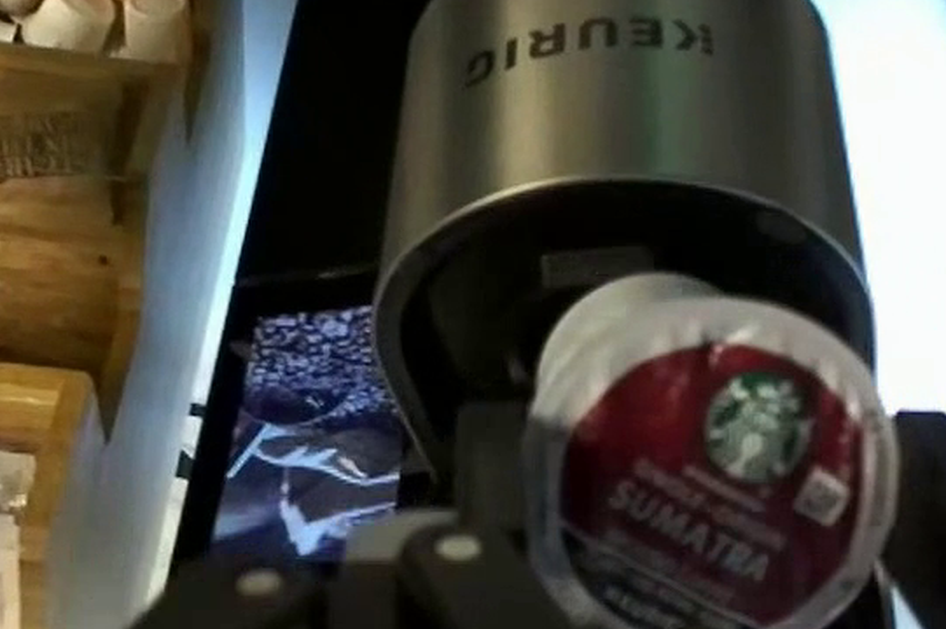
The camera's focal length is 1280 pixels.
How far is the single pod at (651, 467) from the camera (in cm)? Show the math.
Real span: about 4.5 cm
Endpoints: (524, 431), (885, 536)
Span in the image = sqrt((885 - 524)^2 + (536 - 431)^2) = 376 px
Depth = focal length * real span / span in the image = 1280 * 4.5 / 376 = 15.3 cm
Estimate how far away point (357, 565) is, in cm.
13.0
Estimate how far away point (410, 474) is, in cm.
36.1
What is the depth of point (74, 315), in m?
0.47
